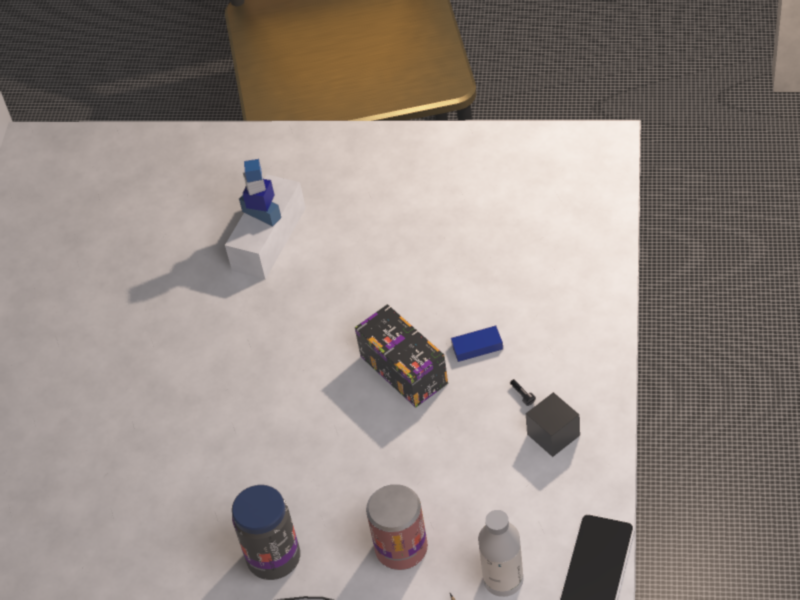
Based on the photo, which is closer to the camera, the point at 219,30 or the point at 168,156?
the point at 168,156

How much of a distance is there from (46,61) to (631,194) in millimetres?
1821

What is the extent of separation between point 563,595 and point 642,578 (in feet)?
2.48

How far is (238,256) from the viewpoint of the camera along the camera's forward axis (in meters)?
2.63

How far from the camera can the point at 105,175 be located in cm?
283.4

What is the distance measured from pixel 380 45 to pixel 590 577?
133.0 centimetres

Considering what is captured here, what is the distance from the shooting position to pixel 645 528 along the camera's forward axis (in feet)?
9.91

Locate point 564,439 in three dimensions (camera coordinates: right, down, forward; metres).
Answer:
(0.234, 0.198, 2.378)

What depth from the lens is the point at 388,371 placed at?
8.098ft

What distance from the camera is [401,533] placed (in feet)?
7.28

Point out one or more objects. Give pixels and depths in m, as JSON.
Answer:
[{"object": "block", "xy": [553, 424], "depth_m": 2.357}, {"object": "bottle", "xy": [500, 555], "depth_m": 2.172}]

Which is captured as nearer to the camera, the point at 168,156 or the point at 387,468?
the point at 387,468

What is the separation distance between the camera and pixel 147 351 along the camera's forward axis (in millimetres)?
2584

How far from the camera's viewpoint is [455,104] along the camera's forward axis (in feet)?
10.20

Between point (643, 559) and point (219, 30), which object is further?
point (219, 30)

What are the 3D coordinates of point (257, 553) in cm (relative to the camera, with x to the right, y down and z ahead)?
(-19.2, 34.1, 224.7)

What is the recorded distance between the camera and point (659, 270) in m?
3.39

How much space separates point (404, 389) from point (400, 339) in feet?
0.24
